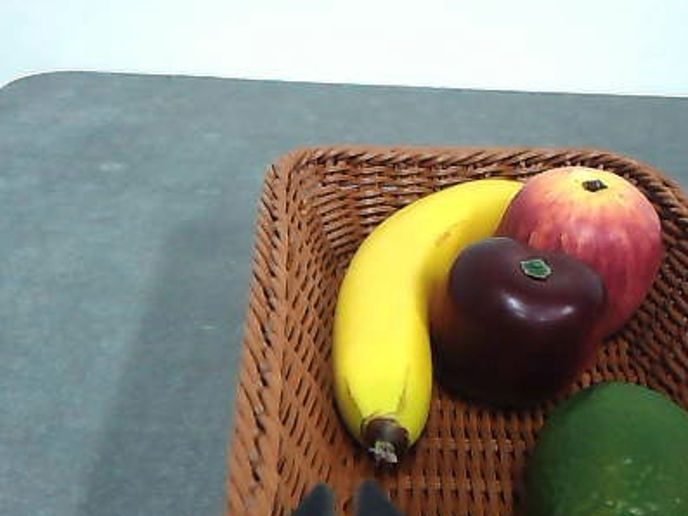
Depth of the spot at x=257, y=45 minus depth of the banana seen at x=392, y=319? Answer in cm. Digits only. Answer: 40.5
Depth of the spot at x=614, y=260 minus depth of the spot at x=340, y=489? Answer in cm. Digits only. Answer: 5.3
Depth of the red-orange fruit seen at x=590, y=231 minus depth of the brown wicker basket seen at x=279, y=421? Answer in cm. Digits only. Answer: 8.7
Report the depth difference of the spot at x=274, y=82 with respect to the avocado seen at x=624, y=501. Answer in cm. Digits only. Answer: 50.4
Tell me how far into the scene the dark red apple seen at x=519, y=319 sits, measured from the camera. Answer in cm. Digits only. Answer: 27.1
What's the depth of the spot at x=0, y=106 in this frame? Answer in cm. Digits only. Answer: 62.8
What's the camera depth reading for the spot at x=662, y=30? Answer in cm. Digits only. Answer: 68.7
If I'm looking through this camera, how far away is the spot at x=539, y=248? Answer in cm. Digits only. Answer: 31.6
